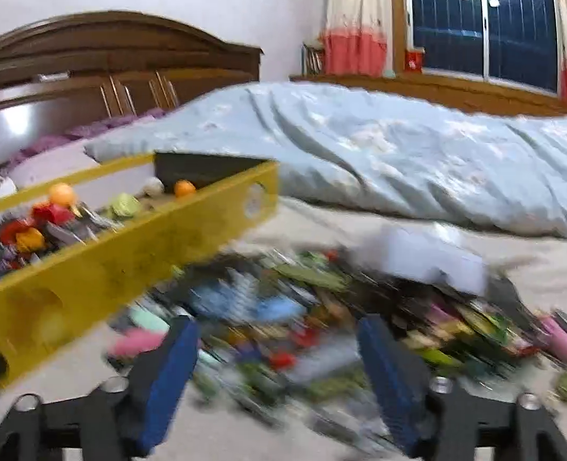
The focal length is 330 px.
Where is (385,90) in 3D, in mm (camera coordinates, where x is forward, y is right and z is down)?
(2248, 785, -1071)

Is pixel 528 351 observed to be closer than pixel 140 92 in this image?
Yes

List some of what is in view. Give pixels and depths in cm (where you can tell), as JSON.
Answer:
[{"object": "wooden headboard", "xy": [68, 75], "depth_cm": 97.1}, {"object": "yellow box", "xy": [100, 271], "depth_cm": 25.7}, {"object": "light blue duvet", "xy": [402, 154], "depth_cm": 60.4}, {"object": "window", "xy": [481, 11]}]

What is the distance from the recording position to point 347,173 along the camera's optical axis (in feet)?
1.90

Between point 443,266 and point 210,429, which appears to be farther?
point 443,266

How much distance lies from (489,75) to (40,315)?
2994mm

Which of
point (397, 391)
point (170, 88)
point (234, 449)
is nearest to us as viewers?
point (397, 391)

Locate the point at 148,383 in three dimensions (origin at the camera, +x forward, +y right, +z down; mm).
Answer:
(72, -34, 39)

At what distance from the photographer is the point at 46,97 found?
881 mm

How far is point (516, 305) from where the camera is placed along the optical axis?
21.5cm

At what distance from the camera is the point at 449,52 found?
7.204 ft

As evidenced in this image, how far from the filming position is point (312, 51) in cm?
249.8

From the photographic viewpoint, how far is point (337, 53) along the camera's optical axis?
2302 mm

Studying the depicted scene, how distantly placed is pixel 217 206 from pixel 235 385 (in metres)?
0.24

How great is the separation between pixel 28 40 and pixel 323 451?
1.43 m

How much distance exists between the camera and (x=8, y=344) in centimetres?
17.9

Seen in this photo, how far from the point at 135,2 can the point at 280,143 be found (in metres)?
1.20

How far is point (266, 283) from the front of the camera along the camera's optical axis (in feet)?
0.98
